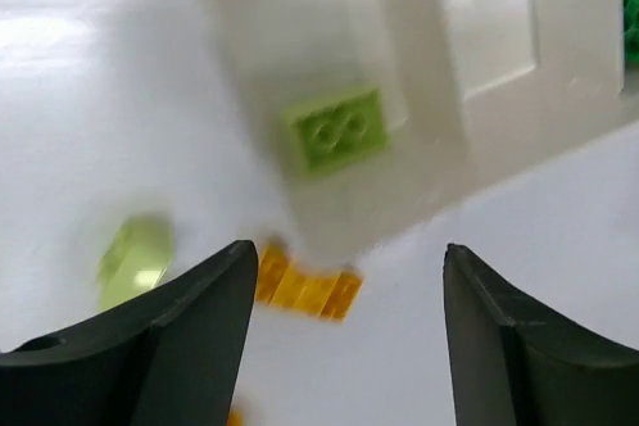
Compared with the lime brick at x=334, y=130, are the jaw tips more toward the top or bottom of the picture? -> bottom
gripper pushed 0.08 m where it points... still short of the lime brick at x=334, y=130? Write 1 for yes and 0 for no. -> 1
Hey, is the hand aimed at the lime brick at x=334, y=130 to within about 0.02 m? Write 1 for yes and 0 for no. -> 0
